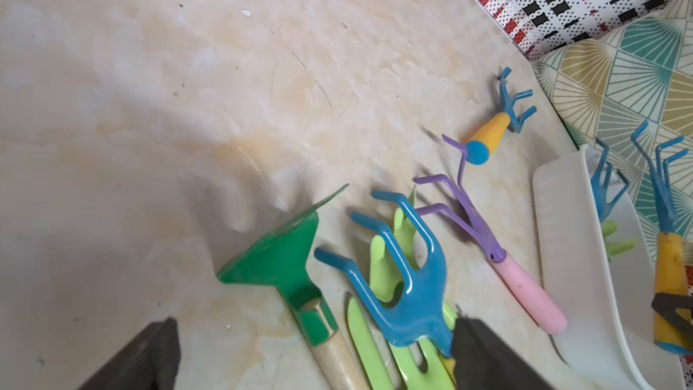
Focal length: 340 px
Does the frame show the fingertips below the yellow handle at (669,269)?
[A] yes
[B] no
[A]

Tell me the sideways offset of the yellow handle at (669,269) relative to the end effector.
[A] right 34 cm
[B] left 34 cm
[A]

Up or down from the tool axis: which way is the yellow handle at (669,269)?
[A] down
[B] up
[A]

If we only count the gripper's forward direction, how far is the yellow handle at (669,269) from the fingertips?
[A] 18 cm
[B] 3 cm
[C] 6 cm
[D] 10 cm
[A]

